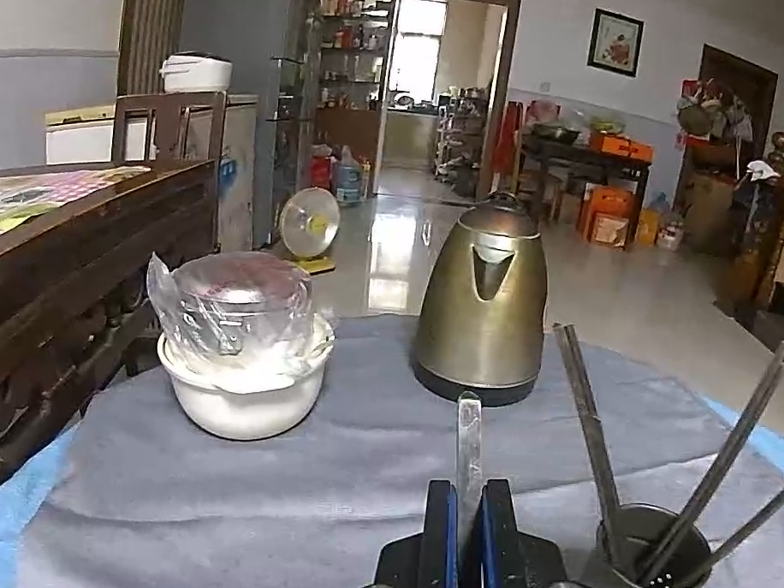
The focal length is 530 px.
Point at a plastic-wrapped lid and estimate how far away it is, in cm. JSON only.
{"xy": [241, 353], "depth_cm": 43.3}
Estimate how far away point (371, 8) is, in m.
3.753
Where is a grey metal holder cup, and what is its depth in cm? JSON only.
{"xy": [652, 564], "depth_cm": 31.9}
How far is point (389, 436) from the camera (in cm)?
53.2
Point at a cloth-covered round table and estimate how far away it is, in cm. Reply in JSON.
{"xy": [203, 525], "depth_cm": 38.0}
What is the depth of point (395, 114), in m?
4.515
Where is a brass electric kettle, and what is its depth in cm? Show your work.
Location: (481, 304)
Edges: (426, 289), (545, 309)
Size in the image = sqrt((545 - 426)^2 + (309 - 289)^2) = 121 px
Actual size: about 13.7 cm
Distance = focal length * actual size / size in the image = 530 * 13.7 / 121 = 60.0 cm
